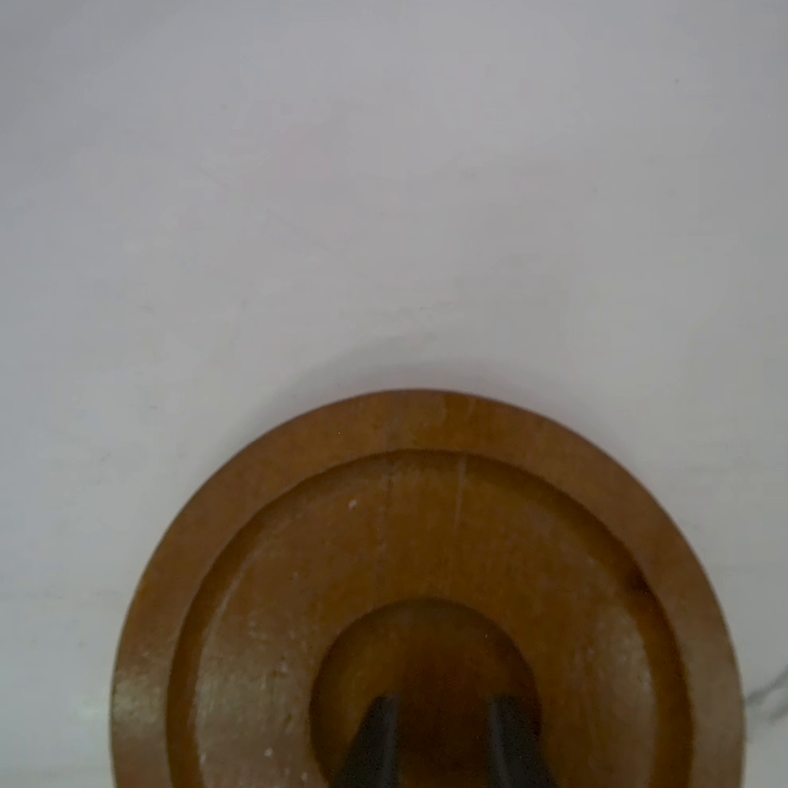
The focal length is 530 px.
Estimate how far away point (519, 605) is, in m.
0.09
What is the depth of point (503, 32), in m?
0.10
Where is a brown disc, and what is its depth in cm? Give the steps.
Pixel: (418, 547)
Edge pixels: (118, 660), (734, 660)
Size in the image = 734 − 118 = 616 px
True size ≈ 9.9 cm
Depth = focal length × true size ÷ size in the image = 530 × 9.9 ÷ 616 = 8.5 cm
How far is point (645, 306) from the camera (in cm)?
9.7
